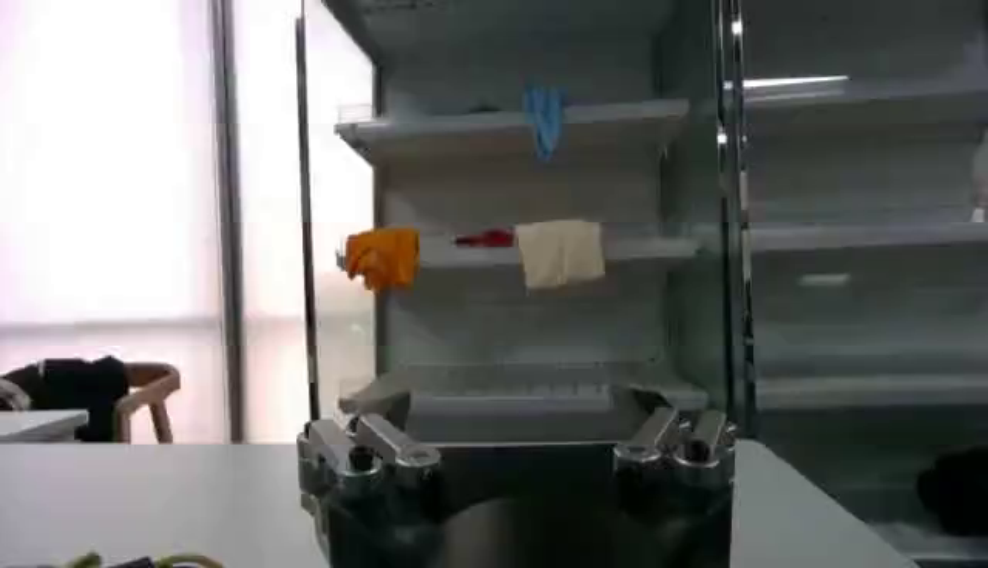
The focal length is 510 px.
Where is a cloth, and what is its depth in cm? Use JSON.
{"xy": [561, 246], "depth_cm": 122.5}
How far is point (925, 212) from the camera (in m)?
1.437
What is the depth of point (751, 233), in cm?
111.9
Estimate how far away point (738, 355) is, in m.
1.086
